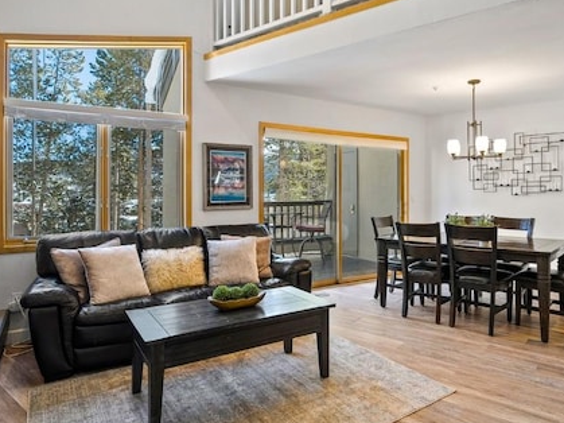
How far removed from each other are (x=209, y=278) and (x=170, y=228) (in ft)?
2.42

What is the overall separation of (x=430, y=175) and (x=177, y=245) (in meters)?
4.39

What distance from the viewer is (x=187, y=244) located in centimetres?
401

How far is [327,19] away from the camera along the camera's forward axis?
3.39 m

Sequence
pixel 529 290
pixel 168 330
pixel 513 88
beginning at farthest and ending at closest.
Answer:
pixel 513 88 > pixel 529 290 > pixel 168 330

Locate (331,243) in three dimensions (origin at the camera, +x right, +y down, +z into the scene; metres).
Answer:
(0.70, 0.43, 5.76)

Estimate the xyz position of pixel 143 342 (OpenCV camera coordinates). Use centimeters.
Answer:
(-75, 72, 240)

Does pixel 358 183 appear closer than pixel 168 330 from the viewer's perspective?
No

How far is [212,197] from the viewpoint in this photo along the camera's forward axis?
4.64 meters

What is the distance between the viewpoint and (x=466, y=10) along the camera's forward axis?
8.59ft

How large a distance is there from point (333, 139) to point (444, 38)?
253 centimetres

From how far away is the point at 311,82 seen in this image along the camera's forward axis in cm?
453

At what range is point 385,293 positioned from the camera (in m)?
4.61

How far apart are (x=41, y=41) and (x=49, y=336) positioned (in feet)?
8.72

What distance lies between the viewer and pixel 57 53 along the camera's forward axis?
4.06 metres

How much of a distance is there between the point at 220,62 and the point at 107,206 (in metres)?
1.84

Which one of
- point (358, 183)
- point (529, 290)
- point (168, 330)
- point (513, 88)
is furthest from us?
point (358, 183)

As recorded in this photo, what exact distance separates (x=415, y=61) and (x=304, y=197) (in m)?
2.41

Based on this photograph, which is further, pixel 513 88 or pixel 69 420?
pixel 513 88

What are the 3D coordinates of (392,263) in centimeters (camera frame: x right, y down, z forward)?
(129, 60, 479)

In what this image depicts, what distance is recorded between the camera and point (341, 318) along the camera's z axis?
13.8ft

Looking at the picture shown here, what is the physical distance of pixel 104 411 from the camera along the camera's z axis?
2.58 m
